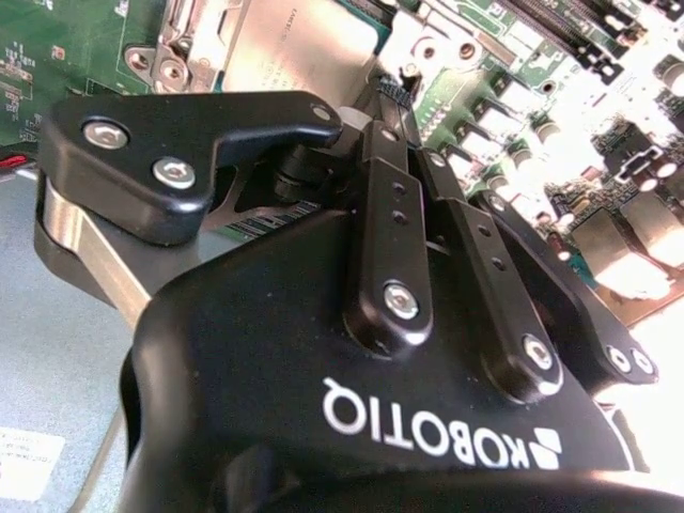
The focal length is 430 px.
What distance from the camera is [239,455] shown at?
0.145 feet

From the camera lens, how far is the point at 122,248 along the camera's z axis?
65 mm

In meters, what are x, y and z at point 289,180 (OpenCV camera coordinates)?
(-0.013, -0.019, 0.107)

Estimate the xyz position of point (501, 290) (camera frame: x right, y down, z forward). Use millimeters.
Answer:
(29, 6, 78)

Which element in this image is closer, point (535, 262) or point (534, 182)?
point (535, 262)

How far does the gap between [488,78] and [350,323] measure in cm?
11.6

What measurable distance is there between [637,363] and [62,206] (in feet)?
0.36

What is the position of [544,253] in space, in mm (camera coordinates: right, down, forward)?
(50, 0, 105)

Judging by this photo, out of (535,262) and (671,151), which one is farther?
(671,151)

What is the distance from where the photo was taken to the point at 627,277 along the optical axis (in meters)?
0.16

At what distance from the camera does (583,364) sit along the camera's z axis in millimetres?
84

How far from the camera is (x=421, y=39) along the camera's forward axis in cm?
12.9

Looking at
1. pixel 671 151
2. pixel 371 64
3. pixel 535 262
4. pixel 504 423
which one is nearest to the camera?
pixel 504 423

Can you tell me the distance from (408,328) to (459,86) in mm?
112

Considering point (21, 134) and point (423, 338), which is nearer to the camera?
point (423, 338)

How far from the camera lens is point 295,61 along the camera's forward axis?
133mm

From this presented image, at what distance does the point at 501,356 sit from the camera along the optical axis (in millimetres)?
67

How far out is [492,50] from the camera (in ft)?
0.45

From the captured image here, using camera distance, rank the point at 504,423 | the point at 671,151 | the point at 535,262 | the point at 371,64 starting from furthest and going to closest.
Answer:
the point at 671,151 > the point at 371,64 > the point at 535,262 > the point at 504,423

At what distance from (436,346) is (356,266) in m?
0.02

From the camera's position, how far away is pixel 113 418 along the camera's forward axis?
0.13m

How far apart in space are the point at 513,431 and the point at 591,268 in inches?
5.28

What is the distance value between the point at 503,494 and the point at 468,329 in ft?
0.10
